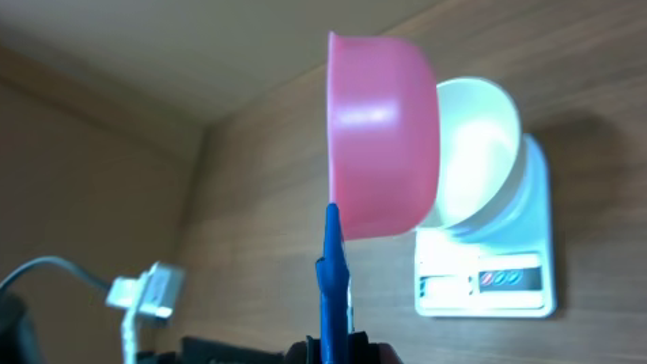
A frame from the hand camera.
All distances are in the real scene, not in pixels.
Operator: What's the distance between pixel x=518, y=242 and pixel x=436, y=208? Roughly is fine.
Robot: About 4 in.
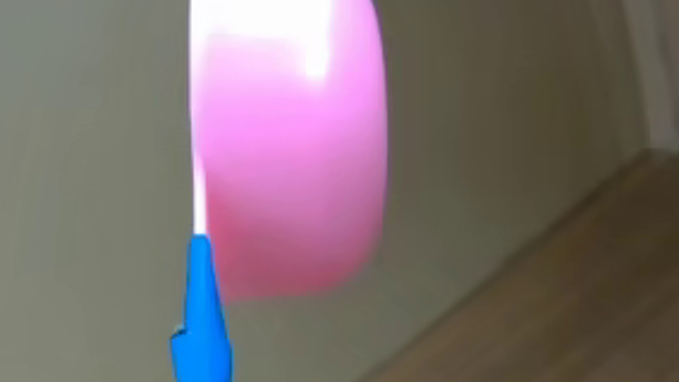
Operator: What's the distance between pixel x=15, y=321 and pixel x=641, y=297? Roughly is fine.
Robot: About 20 in.
